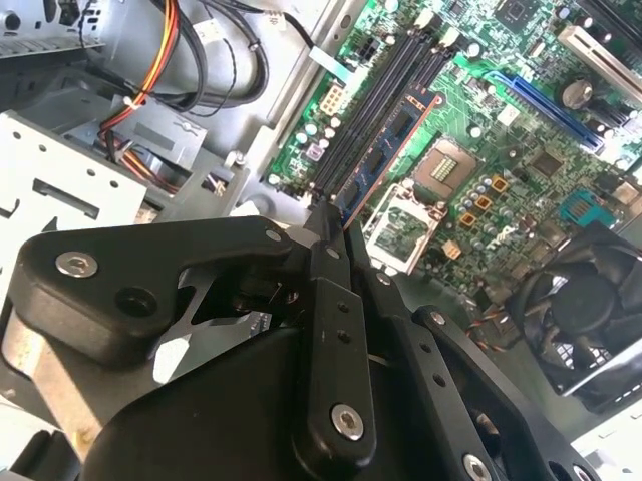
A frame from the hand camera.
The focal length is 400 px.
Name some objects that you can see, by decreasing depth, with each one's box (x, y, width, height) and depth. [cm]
- green computer motherboard: [265, 0, 377, 305]; 30.3 cm
- black cable: [155, 0, 114, 108]; 29.8 cm
- red and yellow wire: [100, 137, 79, 57]; 29.4 cm
- black cable: [150, 0, 58, 112]; 28.2 cm
- black cooling fan: [508, 222, 134, 190]; 25.8 cm
- black cable: [105, 129, 12, 35]; 25.8 cm
- red and yellow wire: [100, 0, 80, 135]; 23.7 cm

